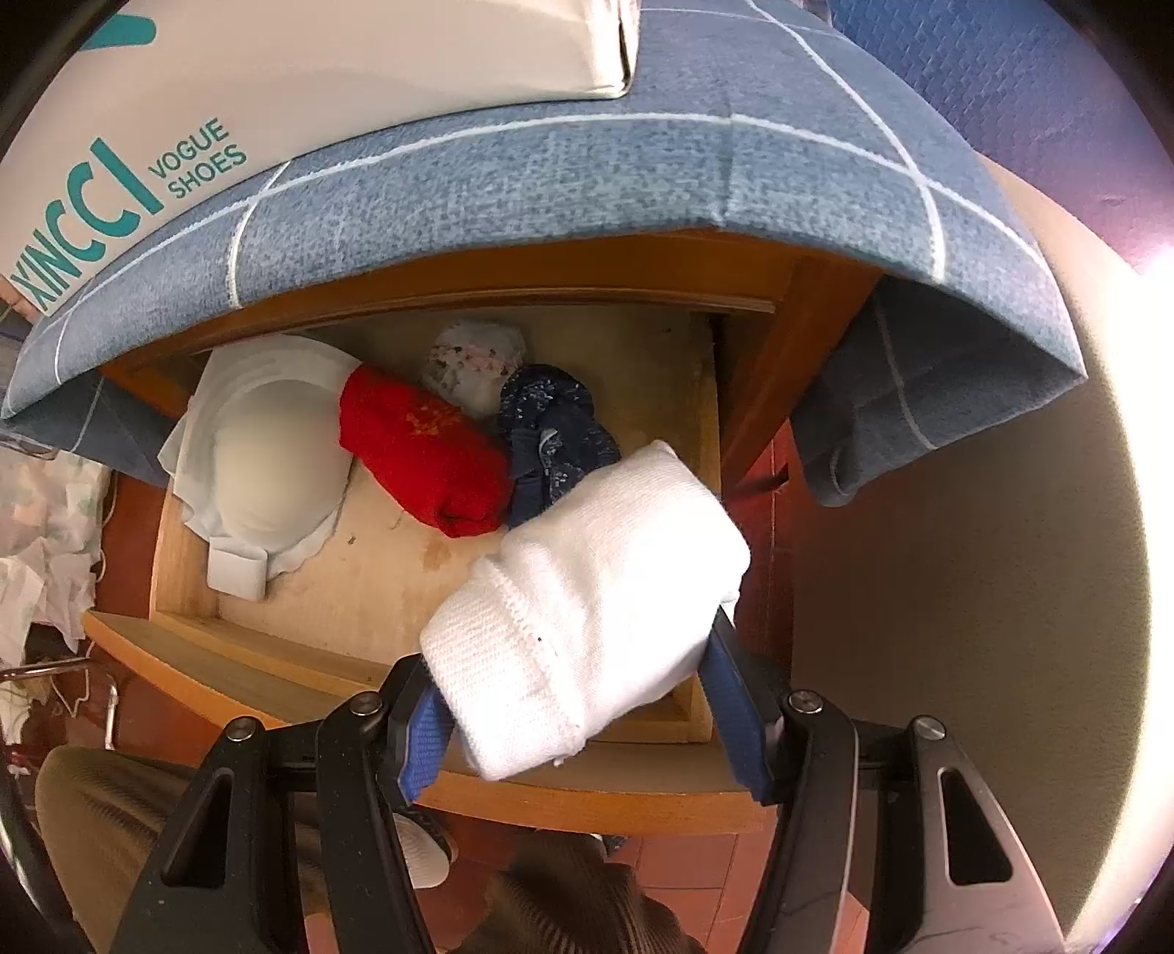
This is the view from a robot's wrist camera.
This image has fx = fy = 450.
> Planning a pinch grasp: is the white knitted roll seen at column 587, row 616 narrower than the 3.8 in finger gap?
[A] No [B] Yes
B
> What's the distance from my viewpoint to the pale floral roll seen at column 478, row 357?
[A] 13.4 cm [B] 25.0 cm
B
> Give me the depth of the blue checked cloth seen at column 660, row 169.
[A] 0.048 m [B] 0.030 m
A
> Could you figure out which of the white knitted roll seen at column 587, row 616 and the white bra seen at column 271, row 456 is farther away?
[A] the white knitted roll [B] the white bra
B
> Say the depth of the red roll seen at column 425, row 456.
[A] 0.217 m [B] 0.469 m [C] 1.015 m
A
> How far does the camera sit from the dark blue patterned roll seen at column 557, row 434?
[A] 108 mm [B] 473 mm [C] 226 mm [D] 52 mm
C
